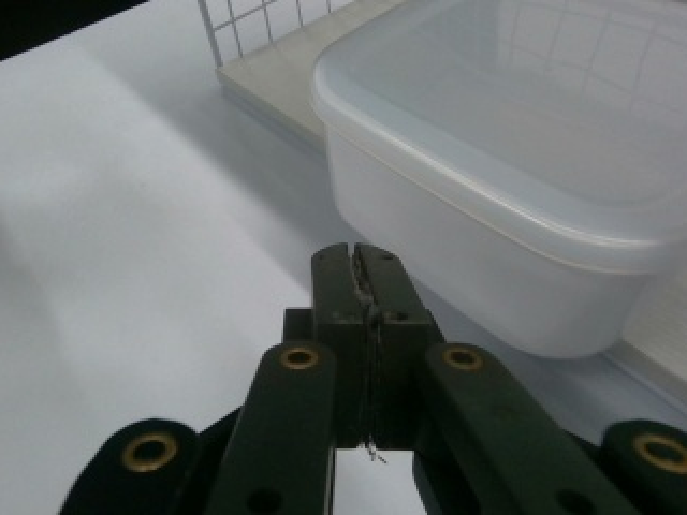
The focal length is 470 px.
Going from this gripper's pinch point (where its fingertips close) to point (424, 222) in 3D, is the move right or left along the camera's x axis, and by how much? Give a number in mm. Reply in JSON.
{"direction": "right", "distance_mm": 24}

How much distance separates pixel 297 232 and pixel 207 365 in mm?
72

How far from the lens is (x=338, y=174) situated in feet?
0.561

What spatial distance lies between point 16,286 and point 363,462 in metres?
0.175

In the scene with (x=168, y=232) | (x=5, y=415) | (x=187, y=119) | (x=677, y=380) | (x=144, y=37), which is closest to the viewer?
(x=677, y=380)

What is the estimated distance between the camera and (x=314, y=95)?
0.147 meters

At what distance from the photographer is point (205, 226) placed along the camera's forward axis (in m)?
0.221

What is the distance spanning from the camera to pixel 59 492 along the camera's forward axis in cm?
15.1

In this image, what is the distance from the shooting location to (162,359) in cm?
17.9

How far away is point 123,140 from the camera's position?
0.268 metres

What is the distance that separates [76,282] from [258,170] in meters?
0.103

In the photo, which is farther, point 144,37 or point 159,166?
point 144,37

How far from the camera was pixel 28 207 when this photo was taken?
238mm

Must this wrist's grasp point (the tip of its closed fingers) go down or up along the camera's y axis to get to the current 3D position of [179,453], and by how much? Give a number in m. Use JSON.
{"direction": "down", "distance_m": 0.017}

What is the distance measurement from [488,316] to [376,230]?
0.050 metres

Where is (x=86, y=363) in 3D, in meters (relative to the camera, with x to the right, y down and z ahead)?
(-0.103, 0.043, 0.179)

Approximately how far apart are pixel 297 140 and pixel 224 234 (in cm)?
7.3

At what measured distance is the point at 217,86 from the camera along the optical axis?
295mm

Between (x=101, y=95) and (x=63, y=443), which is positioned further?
(x=101, y=95)

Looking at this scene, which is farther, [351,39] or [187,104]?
[187,104]

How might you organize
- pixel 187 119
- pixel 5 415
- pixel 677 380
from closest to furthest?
pixel 677 380 < pixel 5 415 < pixel 187 119

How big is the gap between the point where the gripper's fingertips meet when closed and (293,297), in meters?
0.084

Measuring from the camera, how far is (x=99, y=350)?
18.3cm

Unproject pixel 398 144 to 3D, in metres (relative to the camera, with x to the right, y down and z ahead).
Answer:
(0.015, -0.031, 0.128)

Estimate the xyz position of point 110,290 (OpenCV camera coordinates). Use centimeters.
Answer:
(-10.4, 1.5, 20.1)

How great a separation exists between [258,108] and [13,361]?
0.174 metres

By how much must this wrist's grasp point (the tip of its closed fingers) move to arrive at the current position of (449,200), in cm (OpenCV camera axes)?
(2.6, -2.1, 1.1)
